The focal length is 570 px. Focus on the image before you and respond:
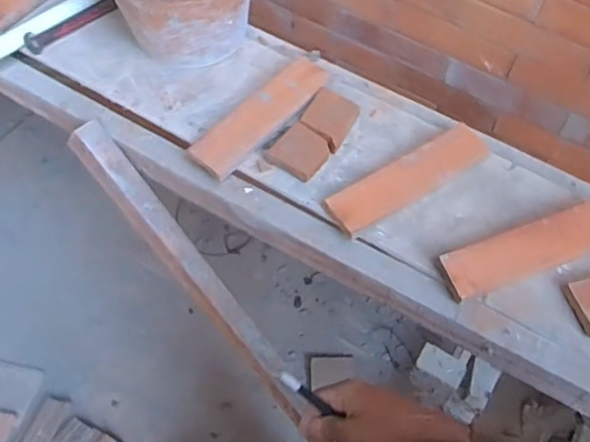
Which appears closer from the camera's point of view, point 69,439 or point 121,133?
point 121,133

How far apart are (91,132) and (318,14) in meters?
0.556

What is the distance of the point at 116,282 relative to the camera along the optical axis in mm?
1685

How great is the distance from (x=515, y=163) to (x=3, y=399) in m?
1.421

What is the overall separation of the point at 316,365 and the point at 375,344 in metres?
0.200

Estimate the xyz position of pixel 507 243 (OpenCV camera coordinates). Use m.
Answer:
(0.253, 0.027, 0.658)

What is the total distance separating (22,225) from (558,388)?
5.502 feet

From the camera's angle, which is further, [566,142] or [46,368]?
[46,368]

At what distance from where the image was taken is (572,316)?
62.7 centimetres

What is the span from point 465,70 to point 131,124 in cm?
59.7

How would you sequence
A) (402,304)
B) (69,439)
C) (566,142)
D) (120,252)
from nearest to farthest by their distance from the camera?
(402,304)
(566,142)
(69,439)
(120,252)

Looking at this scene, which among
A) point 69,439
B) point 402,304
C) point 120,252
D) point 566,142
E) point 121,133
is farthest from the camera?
point 120,252

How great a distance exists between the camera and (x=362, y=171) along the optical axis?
2.357 ft

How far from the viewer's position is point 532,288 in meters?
0.647

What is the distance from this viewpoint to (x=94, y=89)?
0.796 meters

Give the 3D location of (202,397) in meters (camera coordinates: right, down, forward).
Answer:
(-0.243, 0.468, 1.524)

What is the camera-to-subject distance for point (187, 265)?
827 millimetres

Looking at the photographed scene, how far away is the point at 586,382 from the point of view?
0.583 m

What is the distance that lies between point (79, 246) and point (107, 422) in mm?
550

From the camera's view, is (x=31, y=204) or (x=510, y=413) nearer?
(x=510, y=413)

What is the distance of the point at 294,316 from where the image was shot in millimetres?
1662

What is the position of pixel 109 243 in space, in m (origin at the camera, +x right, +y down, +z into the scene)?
(-0.560, 0.067, 1.764)

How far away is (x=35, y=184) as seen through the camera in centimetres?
189.2
